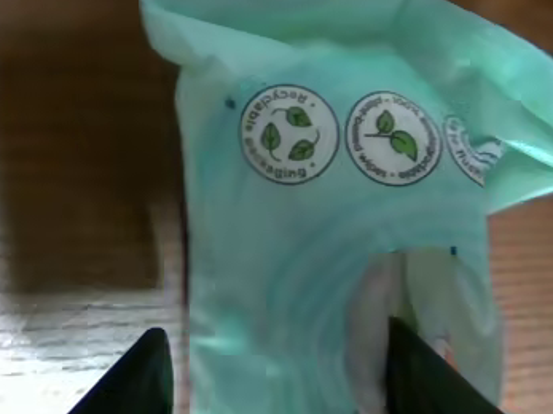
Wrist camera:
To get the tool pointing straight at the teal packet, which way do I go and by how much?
2.0 cm right, 4.4 cm up

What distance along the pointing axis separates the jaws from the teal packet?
1.2 cm

